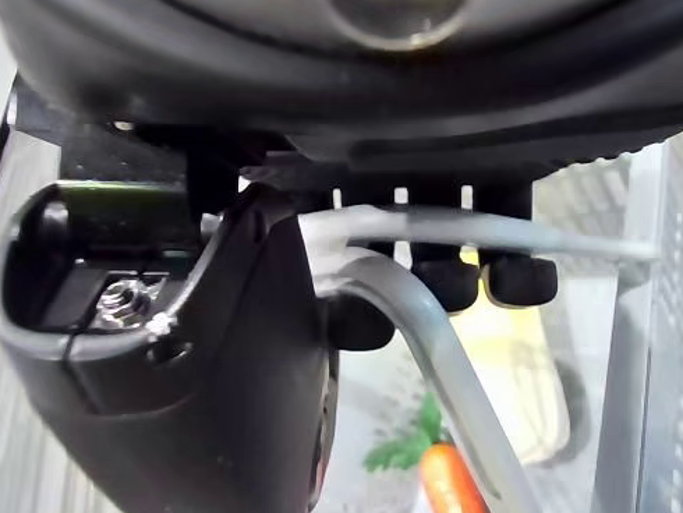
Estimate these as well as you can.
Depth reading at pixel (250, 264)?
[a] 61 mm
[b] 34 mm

a

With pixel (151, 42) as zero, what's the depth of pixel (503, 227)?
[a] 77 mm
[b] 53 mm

b

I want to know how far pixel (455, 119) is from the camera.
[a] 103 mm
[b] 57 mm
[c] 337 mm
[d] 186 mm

b

